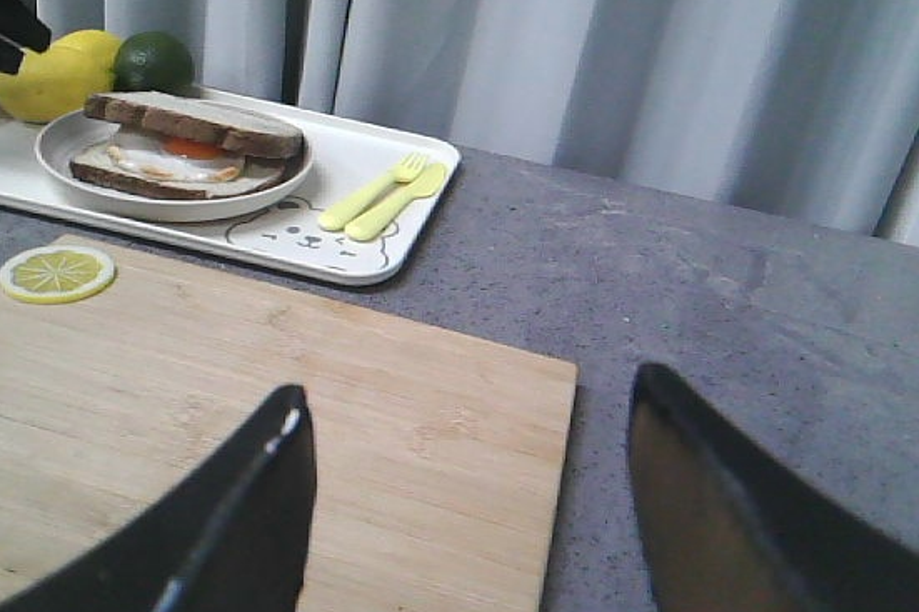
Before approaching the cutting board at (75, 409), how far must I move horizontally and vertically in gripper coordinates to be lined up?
18.2 centimetres to the left and 14.8 centimetres down
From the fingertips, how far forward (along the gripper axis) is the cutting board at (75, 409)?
approx. 22.5 centimetres
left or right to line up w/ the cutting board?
left
